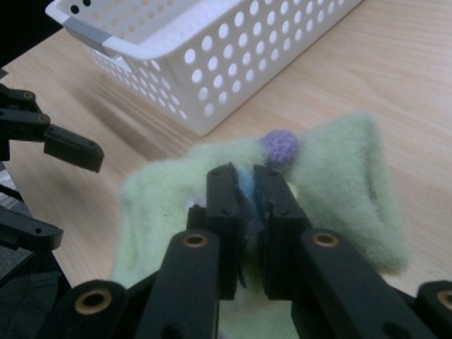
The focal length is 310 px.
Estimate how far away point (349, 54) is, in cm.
25.8
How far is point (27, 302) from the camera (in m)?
0.285
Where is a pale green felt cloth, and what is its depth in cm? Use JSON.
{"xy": [336, 173], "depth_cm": 12.6}
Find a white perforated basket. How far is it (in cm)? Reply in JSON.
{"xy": [195, 52], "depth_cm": 19.5}
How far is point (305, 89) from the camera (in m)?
0.248
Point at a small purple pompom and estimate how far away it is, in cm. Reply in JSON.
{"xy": [278, 143], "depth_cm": 15.5}
